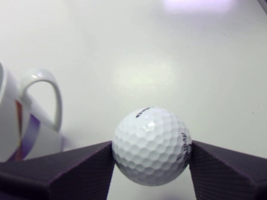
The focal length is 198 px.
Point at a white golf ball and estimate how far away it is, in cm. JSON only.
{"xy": [151, 146], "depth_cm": 11.3}
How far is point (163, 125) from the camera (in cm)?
12.0
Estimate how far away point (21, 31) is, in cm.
30.3
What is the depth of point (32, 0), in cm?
37.1
